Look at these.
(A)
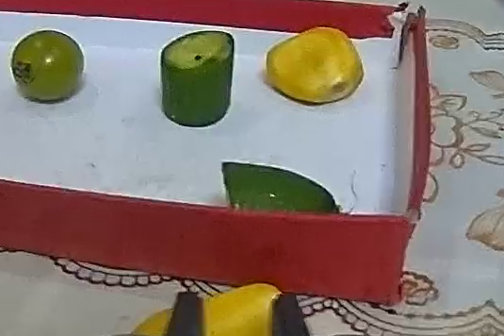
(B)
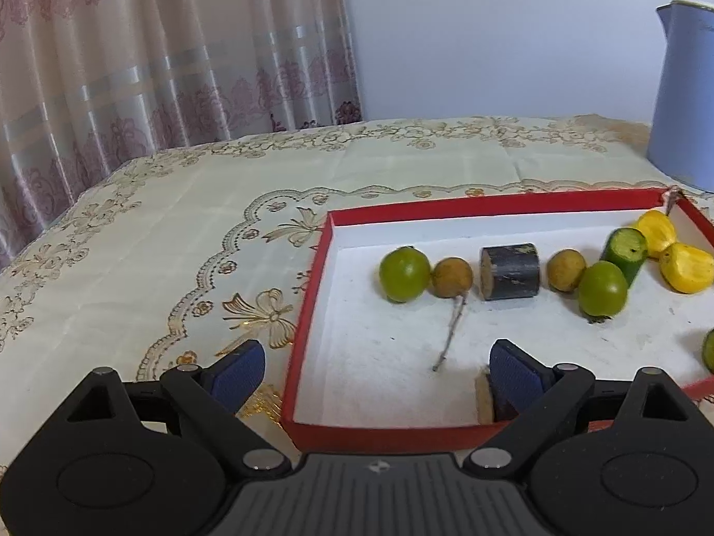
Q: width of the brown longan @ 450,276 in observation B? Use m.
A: 0.027 m
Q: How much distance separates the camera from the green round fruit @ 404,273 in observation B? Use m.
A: 0.243 m
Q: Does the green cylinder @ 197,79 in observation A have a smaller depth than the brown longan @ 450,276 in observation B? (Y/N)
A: N
